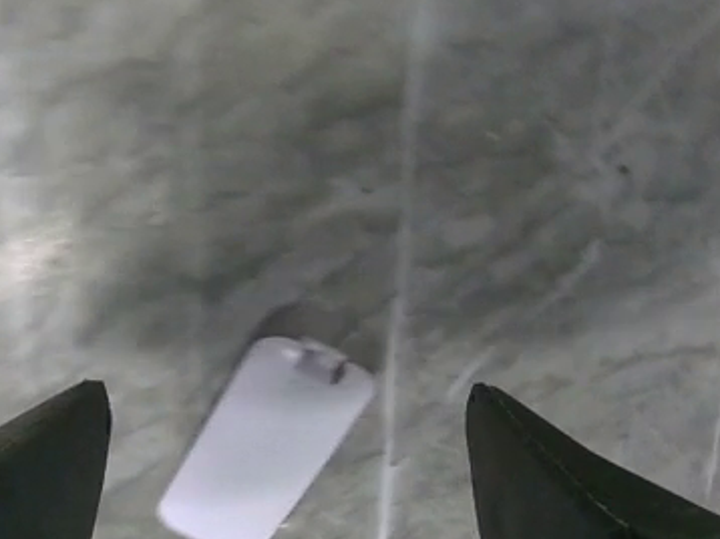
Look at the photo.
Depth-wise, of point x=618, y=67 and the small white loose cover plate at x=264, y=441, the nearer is point x=618, y=67.
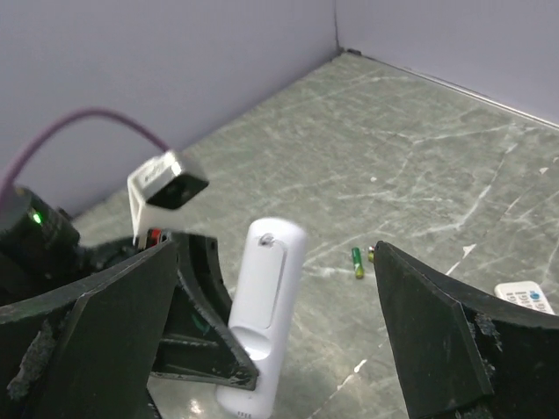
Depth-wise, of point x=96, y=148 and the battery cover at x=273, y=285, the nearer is the battery cover at x=273, y=285.
